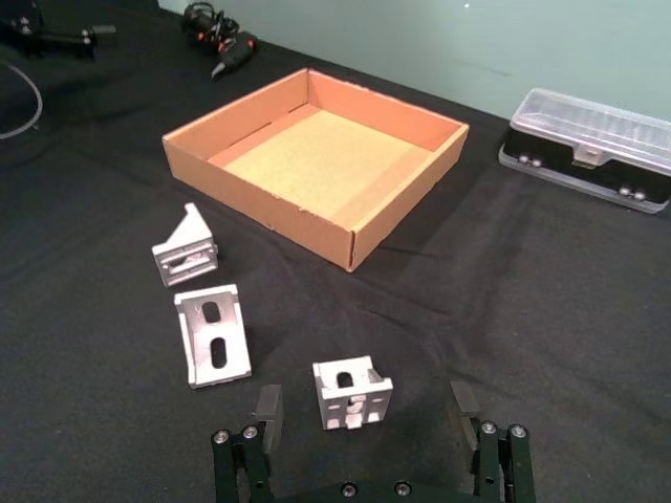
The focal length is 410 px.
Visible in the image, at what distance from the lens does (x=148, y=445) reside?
21.4 centimetres

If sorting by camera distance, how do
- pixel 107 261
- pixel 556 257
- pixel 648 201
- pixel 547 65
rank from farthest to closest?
pixel 547 65 → pixel 648 201 → pixel 556 257 → pixel 107 261

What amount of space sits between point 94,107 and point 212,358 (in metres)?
0.37

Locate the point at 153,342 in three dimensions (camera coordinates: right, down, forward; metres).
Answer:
(-0.113, 0.056, 0.258)

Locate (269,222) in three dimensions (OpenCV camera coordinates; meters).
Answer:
(-0.052, -0.024, 0.331)

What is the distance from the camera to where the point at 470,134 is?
466mm

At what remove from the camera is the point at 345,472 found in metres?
0.21

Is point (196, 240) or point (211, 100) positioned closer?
point (196, 240)

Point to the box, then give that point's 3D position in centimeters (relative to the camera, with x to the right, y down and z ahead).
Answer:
(261, 211), at (-5.8, -3.3, 32.6)

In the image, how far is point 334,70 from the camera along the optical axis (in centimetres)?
56.8

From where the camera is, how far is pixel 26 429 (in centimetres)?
21.8

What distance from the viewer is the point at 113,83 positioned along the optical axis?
50.9 centimetres

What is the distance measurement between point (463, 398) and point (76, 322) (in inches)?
9.61

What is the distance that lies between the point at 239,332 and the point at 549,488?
0.617 ft

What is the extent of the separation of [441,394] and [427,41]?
2.363 ft

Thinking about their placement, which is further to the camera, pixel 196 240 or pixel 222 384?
pixel 196 240

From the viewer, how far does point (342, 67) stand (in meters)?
0.57

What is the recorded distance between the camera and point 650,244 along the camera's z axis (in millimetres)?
350
